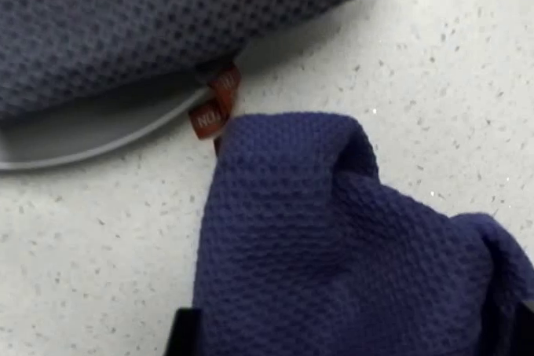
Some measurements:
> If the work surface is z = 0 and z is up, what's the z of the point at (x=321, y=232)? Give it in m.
0.09 m
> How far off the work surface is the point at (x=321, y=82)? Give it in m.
0.00 m
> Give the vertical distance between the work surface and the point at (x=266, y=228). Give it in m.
0.08 m
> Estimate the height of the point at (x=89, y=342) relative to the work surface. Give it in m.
0.00 m
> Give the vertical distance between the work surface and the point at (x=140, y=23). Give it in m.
0.04 m
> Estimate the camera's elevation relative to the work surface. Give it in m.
0.27 m
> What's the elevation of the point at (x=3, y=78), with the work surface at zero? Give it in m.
0.04 m
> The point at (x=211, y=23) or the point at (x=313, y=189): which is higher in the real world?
The point at (x=313, y=189)
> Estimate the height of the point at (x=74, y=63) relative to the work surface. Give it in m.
0.04 m
